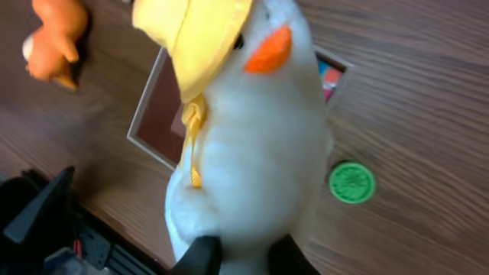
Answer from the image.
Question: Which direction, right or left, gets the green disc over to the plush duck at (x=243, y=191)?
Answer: Left

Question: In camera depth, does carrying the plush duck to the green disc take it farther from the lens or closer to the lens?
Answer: Farther

